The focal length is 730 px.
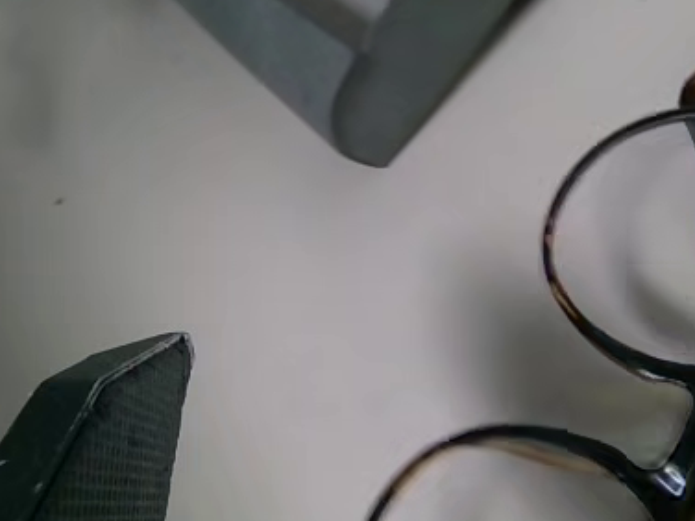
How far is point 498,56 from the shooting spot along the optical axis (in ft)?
0.588

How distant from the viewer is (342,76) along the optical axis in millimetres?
166

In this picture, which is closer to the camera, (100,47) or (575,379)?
(575,379)

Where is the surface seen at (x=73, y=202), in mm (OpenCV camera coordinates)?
(-90, -19, 246)

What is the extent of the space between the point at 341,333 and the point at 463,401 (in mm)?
36

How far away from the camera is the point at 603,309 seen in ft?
0.450

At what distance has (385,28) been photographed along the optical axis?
16.7 cm

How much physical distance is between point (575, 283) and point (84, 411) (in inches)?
3.97

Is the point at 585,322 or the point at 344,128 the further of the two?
the point at 344,128

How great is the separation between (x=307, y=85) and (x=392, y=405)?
0.253 ft

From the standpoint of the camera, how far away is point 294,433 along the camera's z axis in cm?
16.4

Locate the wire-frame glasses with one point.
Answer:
(631, 459)

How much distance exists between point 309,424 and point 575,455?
0.060 m

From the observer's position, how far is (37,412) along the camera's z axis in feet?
0.235

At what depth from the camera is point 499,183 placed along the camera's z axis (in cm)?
16.2

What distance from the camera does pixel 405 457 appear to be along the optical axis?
14.7 centimetres

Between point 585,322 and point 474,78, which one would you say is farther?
point 474,78

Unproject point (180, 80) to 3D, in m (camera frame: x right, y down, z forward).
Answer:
(-0.054, -0.059, 0.243)
